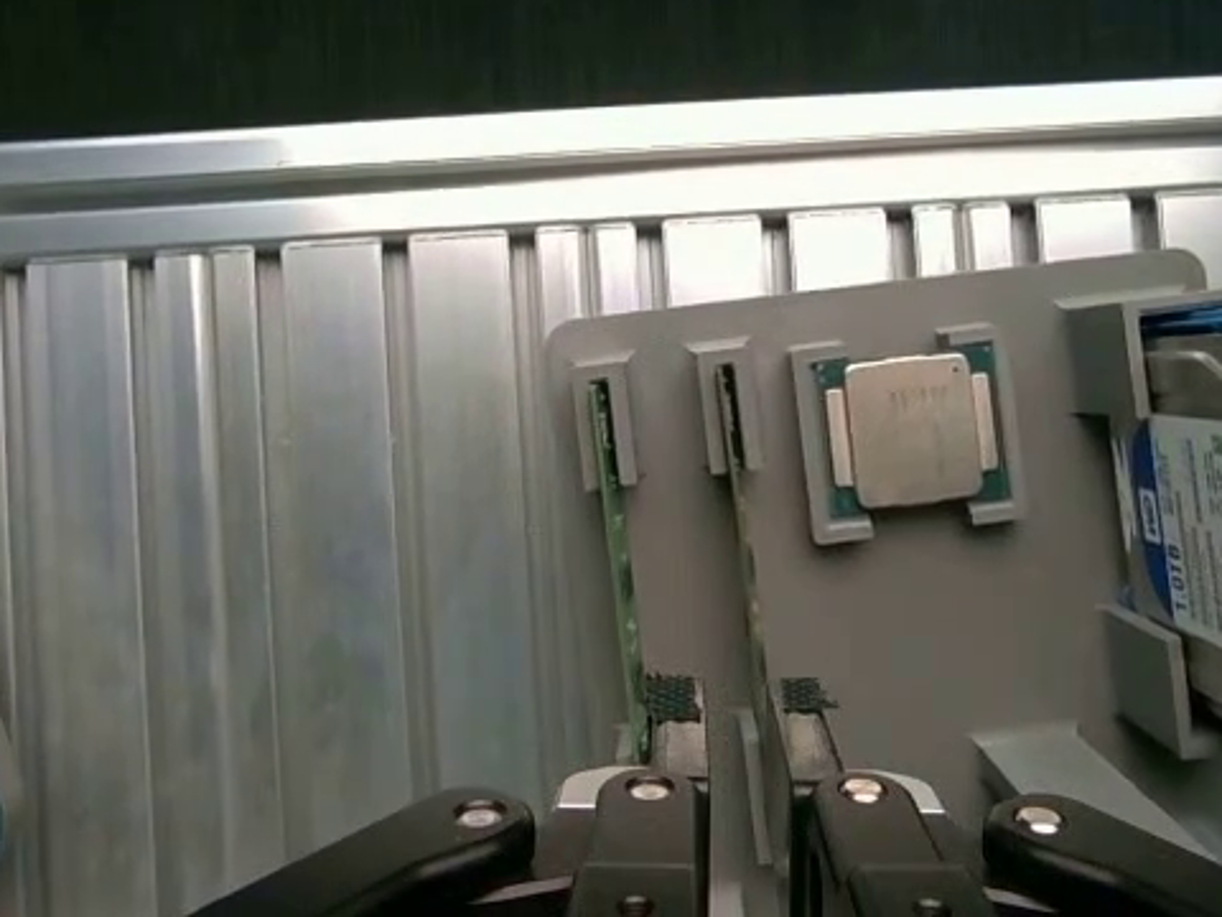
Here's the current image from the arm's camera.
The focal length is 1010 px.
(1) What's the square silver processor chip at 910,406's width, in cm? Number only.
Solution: 4
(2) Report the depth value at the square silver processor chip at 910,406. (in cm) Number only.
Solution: 29
